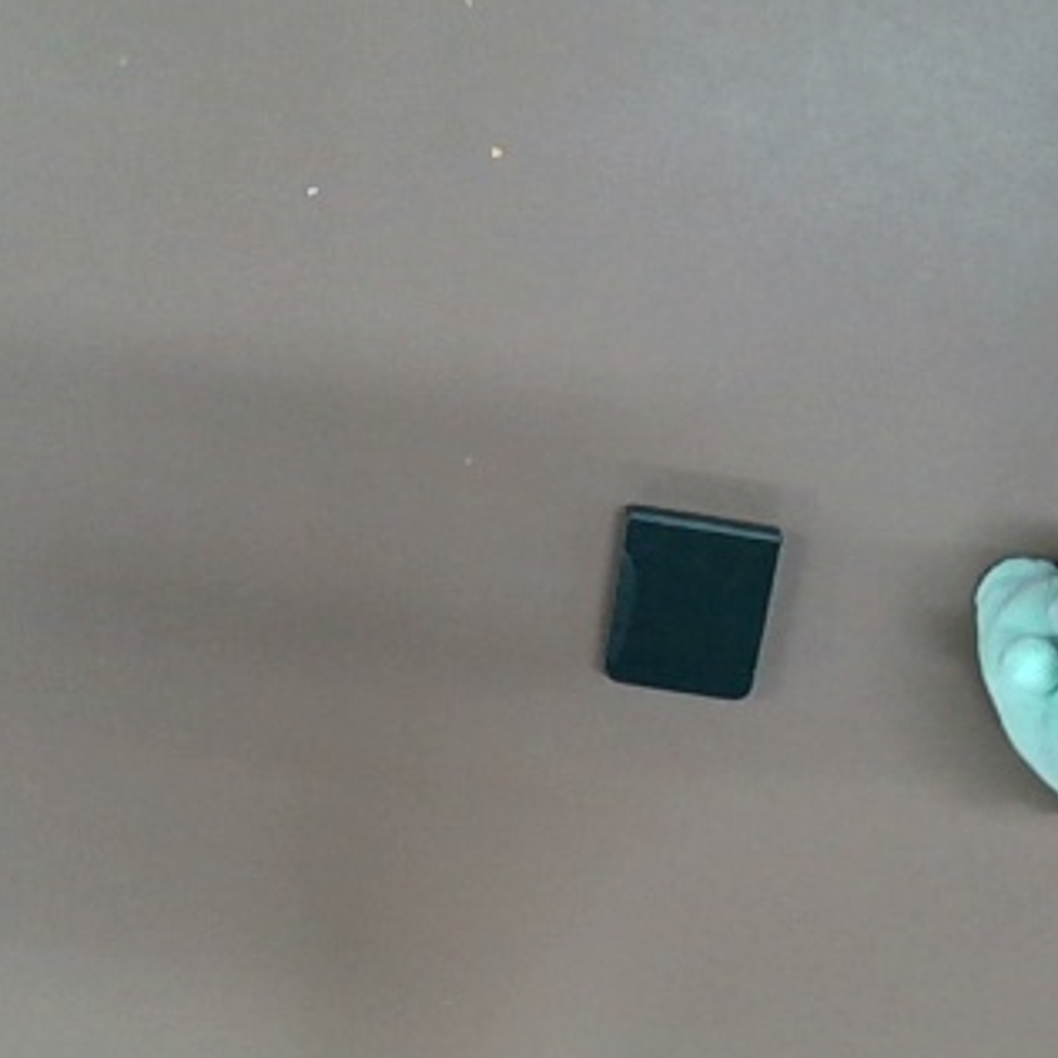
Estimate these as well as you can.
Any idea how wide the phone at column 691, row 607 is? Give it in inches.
Approximately 3.0in.
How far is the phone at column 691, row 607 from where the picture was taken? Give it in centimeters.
That's 60.9cm.
